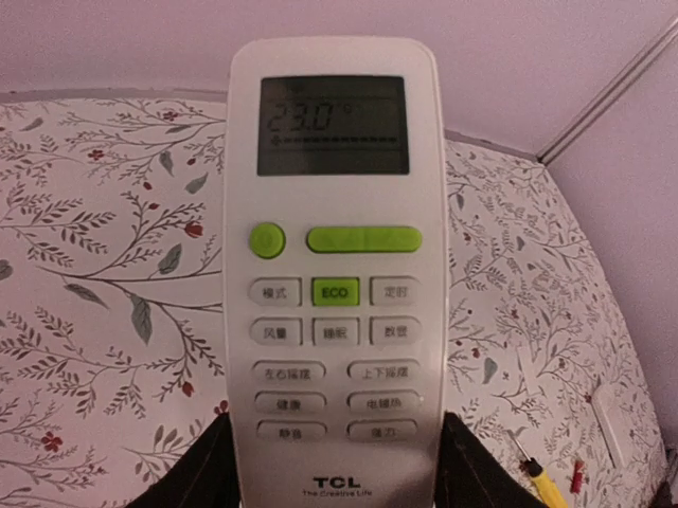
The remote near 334,254 appears at a camera distance of 0.082 m.
The scene depth at the spot at 63,15 is 0.241 m.
Taking depth into account, the spot at 63,15 and the remote near 334,254 are 0.399 m apart.
Along the optical axis, the spot at 462,222 lies beyond the spot at 418,428 by 0.362 m.
From where the picture was taken, the spot at 296,451 is about 0.081 m away.
The spot at 339,360 appears at a camera distance of 0.081 m.
The spot at 325,261 appears at a camera distance of 0.082 m.
The distance of the spot at 339,360 from the spot at 75,291 is about 0.238 m.
